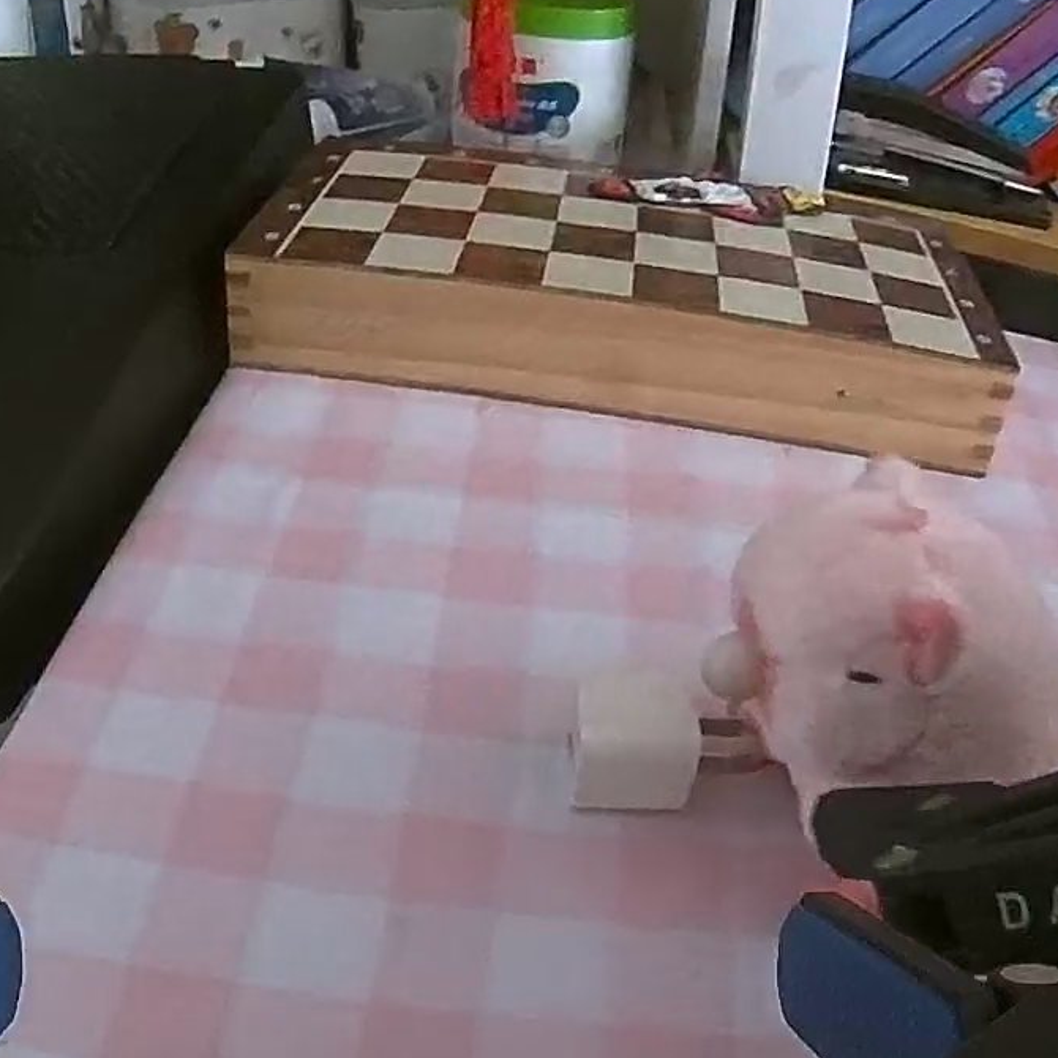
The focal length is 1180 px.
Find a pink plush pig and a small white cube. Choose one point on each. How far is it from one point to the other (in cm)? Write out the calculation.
Pink plush pig: at (897, 648), depth ~ 20.3 cm
Small white cube: at (637, 738), depth ~ 26.7 cm
Gap across the image ~ 4.3 cm
Depth gap = 26.7 - 20.3 = 6.4 cm
Distance = sqrt(gap across the image**2 + depth gap**2) = sqrt(4.3**2 + 6.4**2) = 7.7 cm
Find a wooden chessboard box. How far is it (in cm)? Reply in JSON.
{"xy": [629, 285], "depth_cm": 39.5}
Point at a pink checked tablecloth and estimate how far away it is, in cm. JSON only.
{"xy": [376, 585], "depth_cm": 34.2}
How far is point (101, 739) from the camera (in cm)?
29.5
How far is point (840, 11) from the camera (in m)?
0.429
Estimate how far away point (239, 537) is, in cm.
35.7
